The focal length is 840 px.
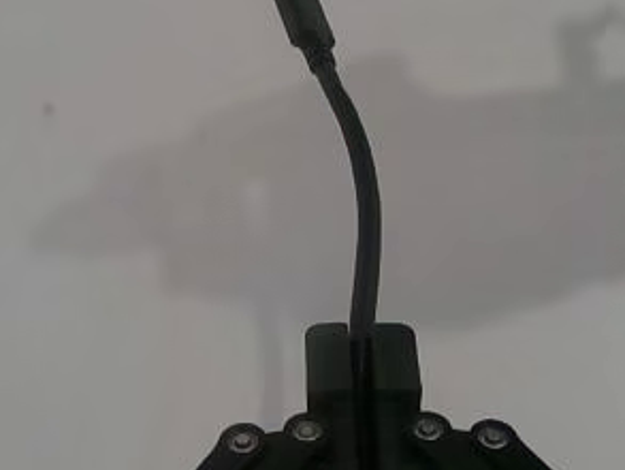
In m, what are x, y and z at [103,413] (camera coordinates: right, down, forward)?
(-0.061, 0.052, 0.244)

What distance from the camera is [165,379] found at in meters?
0.246

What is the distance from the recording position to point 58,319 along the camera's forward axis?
26.9 centimetres

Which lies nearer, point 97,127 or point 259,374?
point 259,374

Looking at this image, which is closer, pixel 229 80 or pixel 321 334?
pixel 321 334

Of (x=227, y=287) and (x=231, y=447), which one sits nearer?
(x=231, y=447)

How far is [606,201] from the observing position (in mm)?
244

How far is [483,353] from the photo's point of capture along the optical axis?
0.738 ft

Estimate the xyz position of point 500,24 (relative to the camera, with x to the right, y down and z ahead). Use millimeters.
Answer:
(66, -73, 298)

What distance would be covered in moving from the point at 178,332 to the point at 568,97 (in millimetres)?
144

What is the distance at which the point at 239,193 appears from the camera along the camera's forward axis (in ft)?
0.924

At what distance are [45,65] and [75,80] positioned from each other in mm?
22

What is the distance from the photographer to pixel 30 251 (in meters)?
0.291

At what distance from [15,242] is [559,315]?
0.185 metres

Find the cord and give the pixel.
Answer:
[367, 208]

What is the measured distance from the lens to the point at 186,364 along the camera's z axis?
24.7 cm

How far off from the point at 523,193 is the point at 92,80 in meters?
0.181

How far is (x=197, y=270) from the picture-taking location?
266 mm
